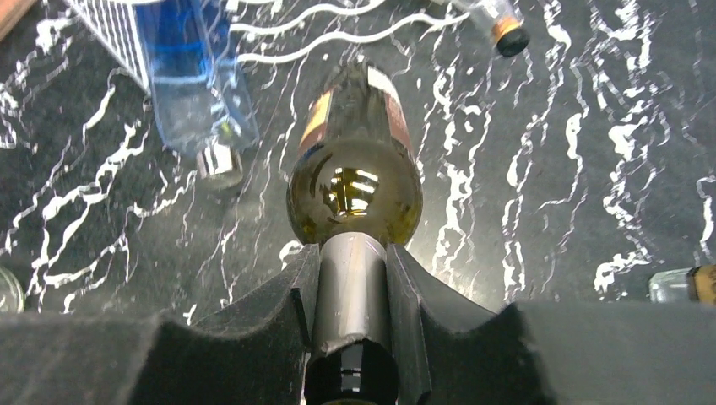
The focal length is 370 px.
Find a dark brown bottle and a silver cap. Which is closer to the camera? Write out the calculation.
Dark brown bottle: at (354, 193), depth ≈ 15.8 cm
Silver cap: at (219, 166), depth ≈ 28.2 cm
Compare the depths: 15.8 < 28.2
Answer: dark brown bottle
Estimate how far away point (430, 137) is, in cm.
36.7
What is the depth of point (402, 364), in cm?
9.7
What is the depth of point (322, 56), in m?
0.39
